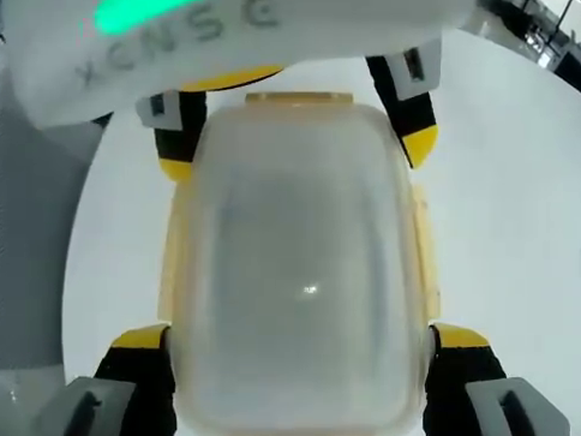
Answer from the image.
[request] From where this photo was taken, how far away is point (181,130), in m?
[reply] 0.114 meters
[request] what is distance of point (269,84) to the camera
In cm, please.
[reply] 23.8 centimeters
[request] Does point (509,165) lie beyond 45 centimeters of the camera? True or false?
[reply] False
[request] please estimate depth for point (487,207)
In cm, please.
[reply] 18.3 centimeters
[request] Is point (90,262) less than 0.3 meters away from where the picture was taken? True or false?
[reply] True
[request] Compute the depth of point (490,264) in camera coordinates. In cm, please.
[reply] 16.4 centimeters
